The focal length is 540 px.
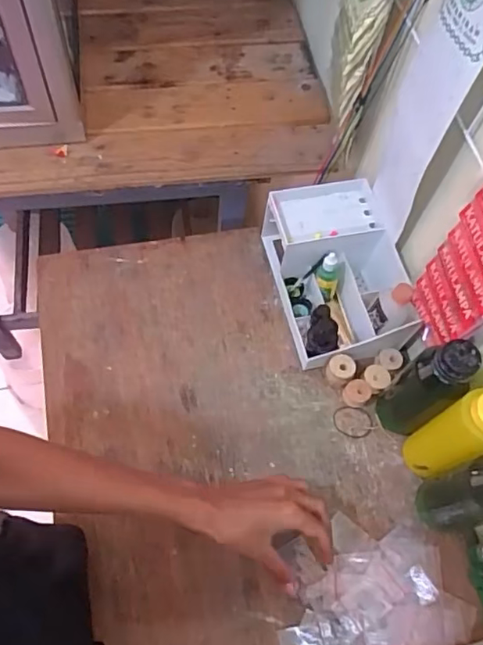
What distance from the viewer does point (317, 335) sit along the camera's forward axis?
0.691 metres

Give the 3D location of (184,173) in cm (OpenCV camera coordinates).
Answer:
(-8.1, -20.9, 76.6)

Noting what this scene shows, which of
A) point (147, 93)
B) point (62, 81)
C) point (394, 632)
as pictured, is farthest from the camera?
point (147, 93)

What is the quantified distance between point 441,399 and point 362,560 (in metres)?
0.210

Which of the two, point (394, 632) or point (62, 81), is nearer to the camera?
point (394, 632)

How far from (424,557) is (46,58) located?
0.779m

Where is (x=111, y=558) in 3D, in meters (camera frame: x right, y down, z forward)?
(-0.153, 0.276, 0.617)

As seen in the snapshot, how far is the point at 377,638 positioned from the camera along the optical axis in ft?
1.924

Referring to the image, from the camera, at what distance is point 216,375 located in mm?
722

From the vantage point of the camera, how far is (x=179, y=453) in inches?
26.50

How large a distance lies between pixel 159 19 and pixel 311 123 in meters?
0.320

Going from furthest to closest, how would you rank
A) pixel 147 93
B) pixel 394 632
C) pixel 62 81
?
pixel 147 93 > pixel 62 81 > pixel 394 632

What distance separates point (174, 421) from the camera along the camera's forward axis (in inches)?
27.07

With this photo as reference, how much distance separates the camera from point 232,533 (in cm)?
51.3

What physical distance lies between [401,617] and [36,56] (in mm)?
806

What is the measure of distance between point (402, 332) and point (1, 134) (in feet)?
1.963

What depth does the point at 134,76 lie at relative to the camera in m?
0.847

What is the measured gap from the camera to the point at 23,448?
458mm

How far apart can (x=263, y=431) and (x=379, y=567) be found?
20.4 cm

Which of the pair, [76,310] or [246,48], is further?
[246,48]

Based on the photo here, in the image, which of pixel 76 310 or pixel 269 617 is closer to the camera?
pixel 269 617

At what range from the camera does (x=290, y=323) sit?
753mm

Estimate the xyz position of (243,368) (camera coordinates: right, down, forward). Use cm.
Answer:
(0.2, 6.3, 73.0)
